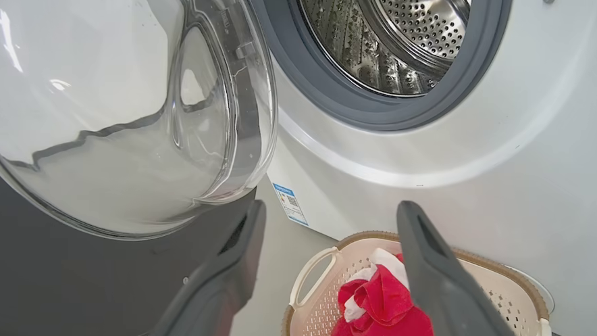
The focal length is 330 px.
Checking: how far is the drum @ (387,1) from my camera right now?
It's 57.6 cm away.

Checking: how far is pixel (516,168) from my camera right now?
It's 31.4 cm away.

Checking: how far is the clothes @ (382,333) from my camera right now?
It's 40.4 cm away.

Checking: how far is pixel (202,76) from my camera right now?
It's 31.2 cm away.

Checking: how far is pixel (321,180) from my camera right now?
It's 60.5 cm away.

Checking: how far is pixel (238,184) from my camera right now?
It's 33.5 cm away.

